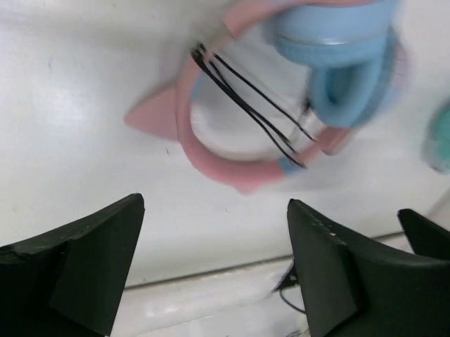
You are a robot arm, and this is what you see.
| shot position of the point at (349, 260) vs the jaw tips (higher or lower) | lower |
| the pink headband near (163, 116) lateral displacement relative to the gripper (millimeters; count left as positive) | 47 |
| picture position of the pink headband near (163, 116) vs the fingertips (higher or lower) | higher |
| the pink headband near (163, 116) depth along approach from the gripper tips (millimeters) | 103 |
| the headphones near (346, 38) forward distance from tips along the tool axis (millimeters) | 92 |
